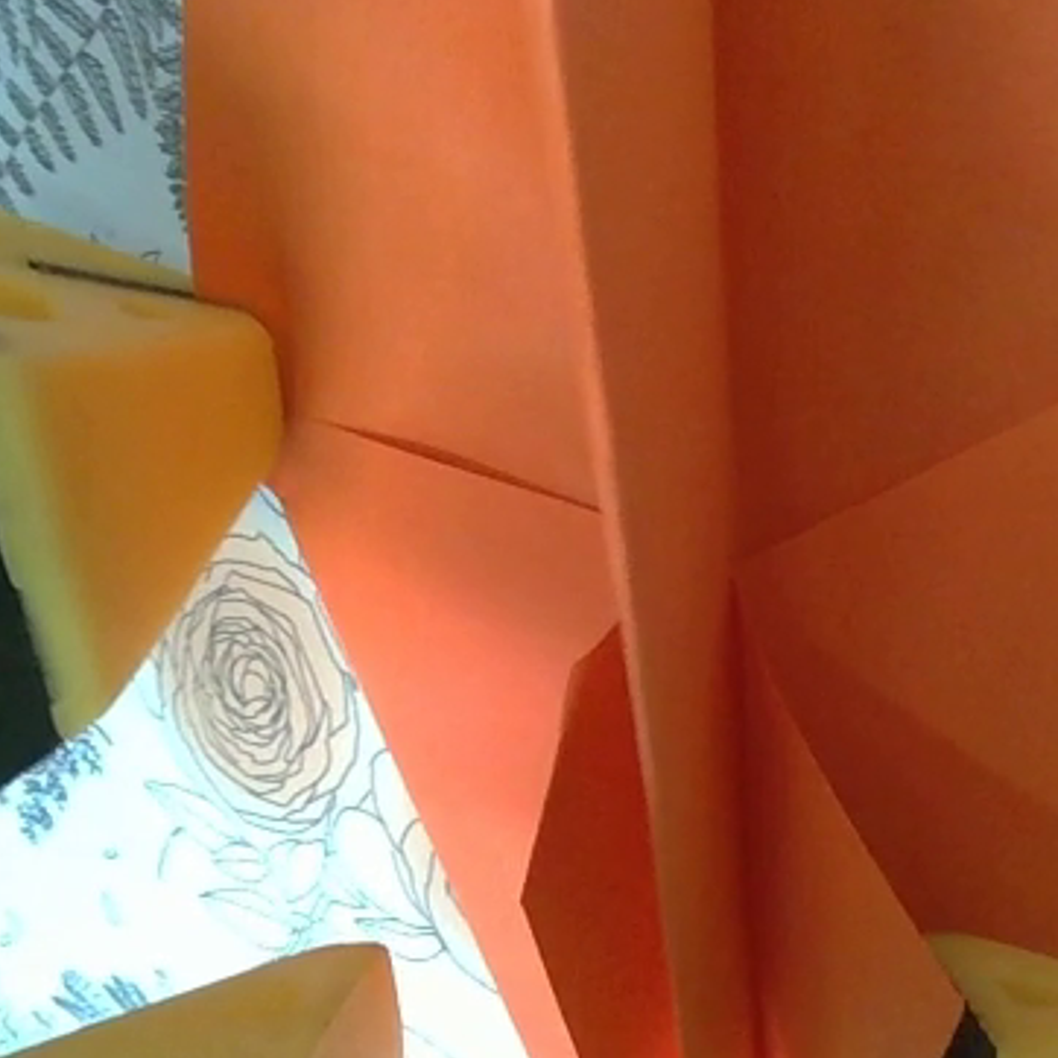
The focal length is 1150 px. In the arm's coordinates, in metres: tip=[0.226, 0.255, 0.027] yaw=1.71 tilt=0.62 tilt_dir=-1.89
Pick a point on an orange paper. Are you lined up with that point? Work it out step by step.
Orange paper: at (863, 305)
Where the gripper would land if lowered vertically: (666, 973)
Error right in the picture ≈ 0.011 m
Error up in the picture ≈ 0.055 m
Picture right, in the arm's axes = (cos(yaw), sin(yaw)) = (cos(1.71), sin(1.71)) = (-0.139, 0.990)
Picture up, in the arm's axes = (-sin(yaw), cos(yaw)) = (-0.990, -0.139)
Move = error right × picture right + error up × picture up = 0.011 × (-0.139, 0.990) + 0.055 × (-0.990, -0.139) = (-0.056, 0.003) m
New position = tip + move = (0.226, 0.255) + (-0.056, 0.003) = (0.170, 0.258) m
Length of the move = √((-0.056)² + 0.003²) = 0.056 m
Lined up (within 0.02 m)? 0.056 ≥ 0.02, so no
